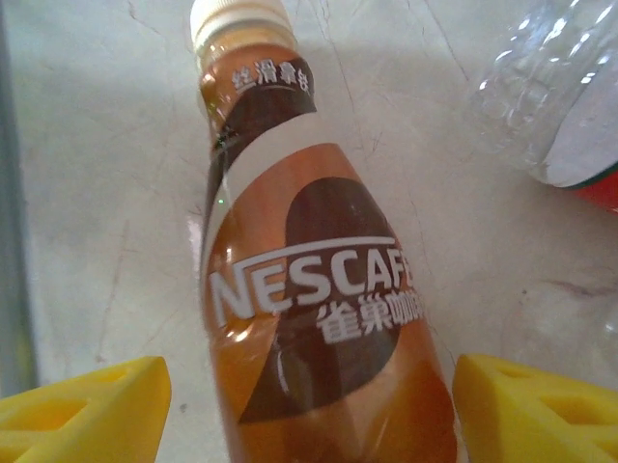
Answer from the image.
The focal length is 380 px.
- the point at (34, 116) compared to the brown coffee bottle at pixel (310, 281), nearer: the brown coffee bottle at pixel (310, 281)
